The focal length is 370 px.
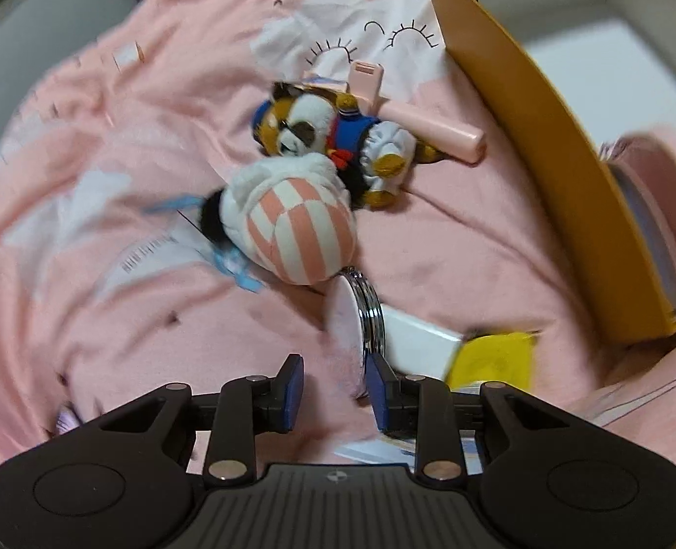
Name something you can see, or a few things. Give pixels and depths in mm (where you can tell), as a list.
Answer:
- panda plush (325, 130): 239 mm
- smooth pink handle-shaped gadget (432, 130): 251 mm
- blurred yellow packet (496, 361): 181 mm
- round disc (351, 306)
- soft checked plush (295, 233): 186 mm
- white carton (417, 341): 202 mm

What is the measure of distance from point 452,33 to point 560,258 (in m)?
0.199

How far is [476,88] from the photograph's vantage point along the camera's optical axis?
0.872 ft

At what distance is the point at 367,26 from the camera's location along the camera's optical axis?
312 millimetres

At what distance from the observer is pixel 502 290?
20.5 centimetres

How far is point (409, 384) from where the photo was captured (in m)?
0.108

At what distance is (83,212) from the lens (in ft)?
0.703

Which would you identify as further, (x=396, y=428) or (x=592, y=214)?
(x=592, y=214)

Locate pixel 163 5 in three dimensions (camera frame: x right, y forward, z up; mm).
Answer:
(-296, 446, 461)

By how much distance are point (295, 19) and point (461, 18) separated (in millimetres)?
186

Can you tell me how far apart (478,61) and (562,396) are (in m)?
0.232

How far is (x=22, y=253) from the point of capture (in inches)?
8.13

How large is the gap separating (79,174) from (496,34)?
37.6 centimetres

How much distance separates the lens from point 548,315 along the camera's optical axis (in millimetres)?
193

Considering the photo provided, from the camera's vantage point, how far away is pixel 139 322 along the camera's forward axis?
17.2 centimetres

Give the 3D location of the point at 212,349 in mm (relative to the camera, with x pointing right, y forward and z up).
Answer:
(-59, 163, -36)

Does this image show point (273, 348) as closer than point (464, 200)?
Yes

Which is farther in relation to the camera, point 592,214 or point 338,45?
point 338,45
